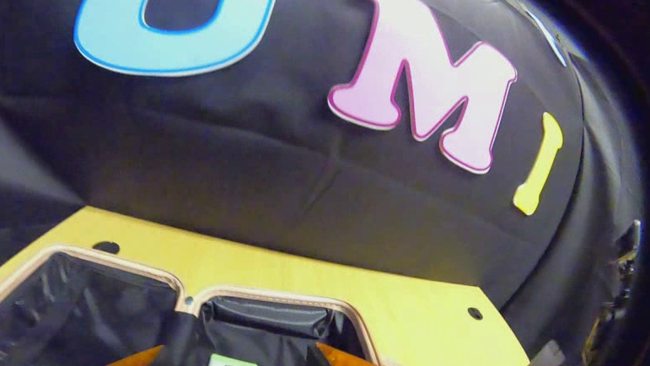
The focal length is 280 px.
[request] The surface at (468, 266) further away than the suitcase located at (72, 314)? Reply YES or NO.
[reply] YES
